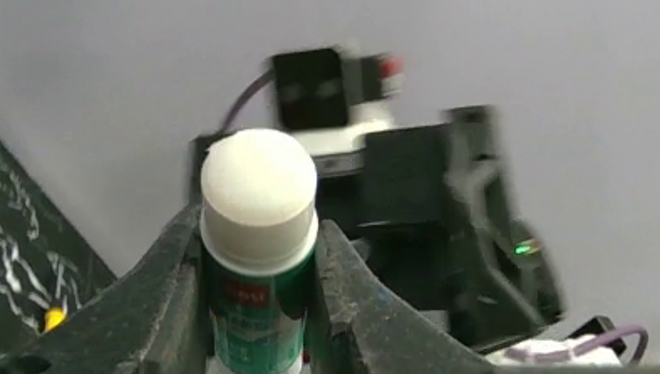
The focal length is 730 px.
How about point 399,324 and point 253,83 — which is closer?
point 399,324

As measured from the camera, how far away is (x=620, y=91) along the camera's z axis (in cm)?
74.5

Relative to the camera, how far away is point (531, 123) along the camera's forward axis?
764 millimetres

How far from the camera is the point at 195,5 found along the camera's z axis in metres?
0.74

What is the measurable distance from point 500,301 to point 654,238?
0.61m

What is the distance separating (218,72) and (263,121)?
0.07m

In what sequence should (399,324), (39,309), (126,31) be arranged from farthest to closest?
(126,31) → (39,309) → (399,324)

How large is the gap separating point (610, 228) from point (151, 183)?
1.666ft

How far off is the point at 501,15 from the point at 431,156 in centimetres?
45.3

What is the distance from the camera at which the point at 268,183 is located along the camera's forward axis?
0.353ft

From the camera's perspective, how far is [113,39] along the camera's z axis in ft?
2.50

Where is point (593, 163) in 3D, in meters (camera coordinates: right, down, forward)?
(0.273, -0.026, 0.778)

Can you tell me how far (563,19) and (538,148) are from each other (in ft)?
0.45

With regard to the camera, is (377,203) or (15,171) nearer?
(377,203)

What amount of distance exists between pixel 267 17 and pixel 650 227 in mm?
465

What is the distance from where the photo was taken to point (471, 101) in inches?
29.85

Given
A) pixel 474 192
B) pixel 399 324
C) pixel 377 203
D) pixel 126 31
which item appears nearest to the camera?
pixel 399 324

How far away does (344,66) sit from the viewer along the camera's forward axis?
0.35 m

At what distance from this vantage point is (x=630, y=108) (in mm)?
752

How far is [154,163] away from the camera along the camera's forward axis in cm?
81.3

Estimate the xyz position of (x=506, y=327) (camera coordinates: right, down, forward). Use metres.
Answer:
(0.063, 0.050, 0.270)

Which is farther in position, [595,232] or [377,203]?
[595,232]

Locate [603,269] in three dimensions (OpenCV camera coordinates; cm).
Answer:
(29.8, 8.9, 82.7)
